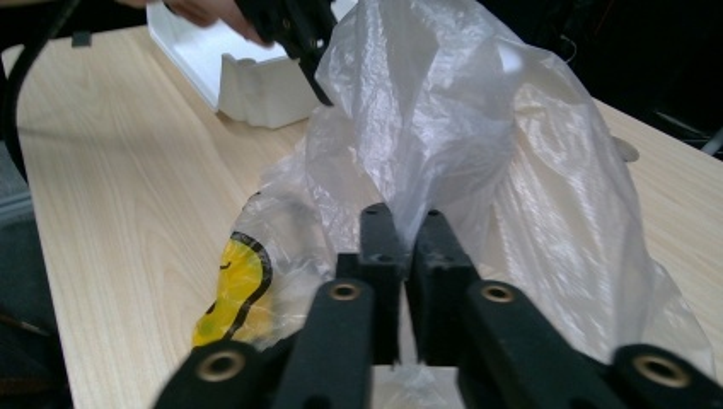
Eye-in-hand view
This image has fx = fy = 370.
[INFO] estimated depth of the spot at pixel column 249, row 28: 21.3 cm.
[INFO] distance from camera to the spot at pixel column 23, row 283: 35.3 cm.
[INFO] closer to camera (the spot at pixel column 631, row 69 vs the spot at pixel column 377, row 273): The spot at pixel column 377, row 273.
